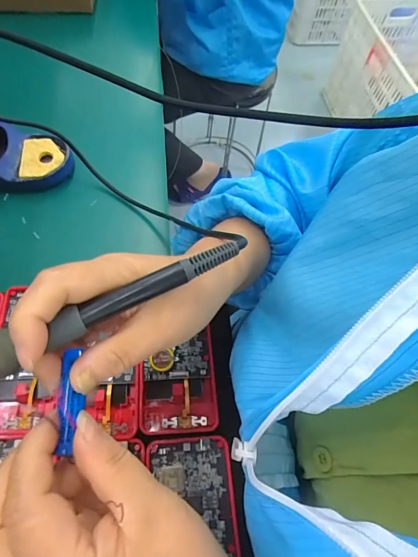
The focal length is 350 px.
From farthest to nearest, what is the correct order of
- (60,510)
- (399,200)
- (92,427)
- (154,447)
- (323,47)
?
1. (323,47)
2. (154,447)
3. (399,200)
4. (92,427)
5. (60,510)

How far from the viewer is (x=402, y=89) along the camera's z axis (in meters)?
1.206

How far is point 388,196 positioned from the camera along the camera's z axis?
0.679 feet

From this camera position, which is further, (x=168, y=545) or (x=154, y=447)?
(x=154, y=447)

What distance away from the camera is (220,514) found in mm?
269

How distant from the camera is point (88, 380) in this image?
18.0 centimetres

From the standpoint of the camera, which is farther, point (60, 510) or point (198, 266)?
point (198, 266)

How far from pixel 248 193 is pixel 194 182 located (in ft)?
3.158

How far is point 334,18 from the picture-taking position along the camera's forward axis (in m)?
1.773

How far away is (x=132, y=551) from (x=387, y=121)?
228 mm

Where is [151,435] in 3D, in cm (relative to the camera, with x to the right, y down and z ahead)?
(-4.6, 11.9, 28.2)

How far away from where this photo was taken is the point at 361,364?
6.06 inches

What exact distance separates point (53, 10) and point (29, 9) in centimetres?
4.1

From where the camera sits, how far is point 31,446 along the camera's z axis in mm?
156

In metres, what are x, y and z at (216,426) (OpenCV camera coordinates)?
(0.004, 0.114, 0.289)

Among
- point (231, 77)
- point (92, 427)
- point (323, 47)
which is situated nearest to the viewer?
point (92, 427)

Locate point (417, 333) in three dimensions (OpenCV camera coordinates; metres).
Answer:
(0.081, 0.020, 0.147)

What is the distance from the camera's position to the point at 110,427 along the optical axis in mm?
286

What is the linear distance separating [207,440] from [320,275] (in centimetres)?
15.8

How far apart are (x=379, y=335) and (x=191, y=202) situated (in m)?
1.190

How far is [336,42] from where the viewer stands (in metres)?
1.851

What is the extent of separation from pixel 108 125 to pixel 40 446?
0.454 meters

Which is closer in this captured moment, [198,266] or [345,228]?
[198,266]
